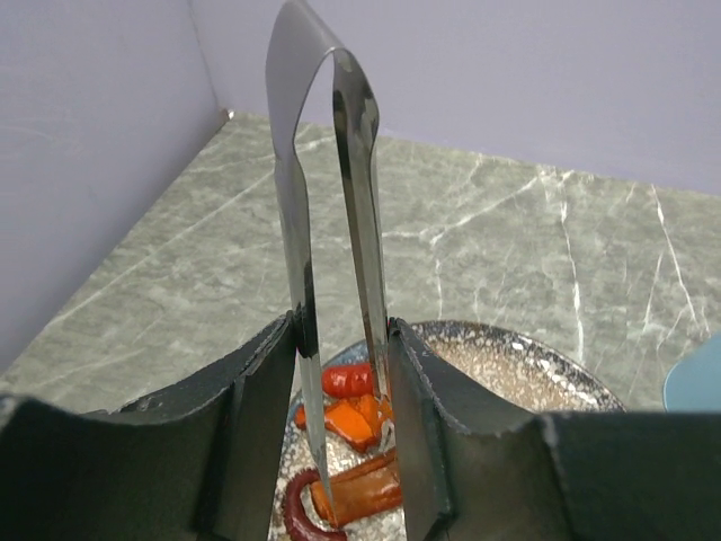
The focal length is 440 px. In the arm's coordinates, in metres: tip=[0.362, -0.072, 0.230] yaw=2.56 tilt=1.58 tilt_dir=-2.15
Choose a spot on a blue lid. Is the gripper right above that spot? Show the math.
Blue lid: at (692, 389)
Where the gripper would land: (353, 480)
Offset right in the image ~ 0.243 m
Offset up in the image ~ 0.058 m
Image right, in the arm's axes = (cos(yaw), sin(yaw)) = (cos(2.56), sin(2.56)) = (-0.836, 0.549)
Image up, in the arm's axes = (-sin(yaw), cos(yaw)) = (-0.549, -0.836)
Move = offset right * image right + offset up * image up = 0.243 * (-0.836, 0.549) + 0.058 * (-0.549, -0.836) = (-0.235, 0.085) m
Goal = tip + move = (0.362, -0.072) + (-0.235, 0.085) = (0.127, 0.013) m
Length of the move = sqrt((-0.235)**2 + 0.085**2) = 0.250 m
Lined up (within 0.02 m)? 0.250 >= 0.02, so no
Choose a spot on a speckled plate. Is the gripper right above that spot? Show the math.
Speckled plate: at (530, 374)
Where the gripper would land: (353, 480)
Offset right in the image ~ 0.140 m
Offset up in the image ~ 0.082 m
Image right, in the arm's axes = (cos(yaw), sin(yaw)) = (cos(2.56), sin(2.56)) = (-0.836, 0.549)
Image up, in the arm's axes = (-sin(yaw), cos(yaw)) = (-0.549, -0.836)
Move = offset right * image right + offset up * image up = 0.140 * (-0.836, 0.549) + 0.082 * (-0.549, -0.836) = (-0.162, 0.008) m
Goal = tip + move = (0.362, -0.072) + (-0.162, 0.008) = (0.200, -0.064) m
Length of the move = sqrt((-0.162)**2 + 0.008**2) = 0.162 m
Lined up (within 0.02 m)? 0.162 >= 0.02, so no
